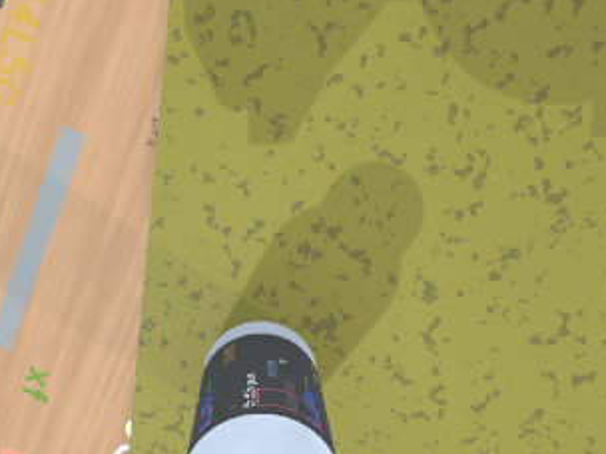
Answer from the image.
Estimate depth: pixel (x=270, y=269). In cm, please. 27.5 cm.
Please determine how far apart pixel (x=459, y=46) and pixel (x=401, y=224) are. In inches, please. 2.5 in.
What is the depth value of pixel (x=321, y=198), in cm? 27.2 cm.
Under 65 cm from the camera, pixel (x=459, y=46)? Yep.
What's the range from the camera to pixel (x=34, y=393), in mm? 280 mm.
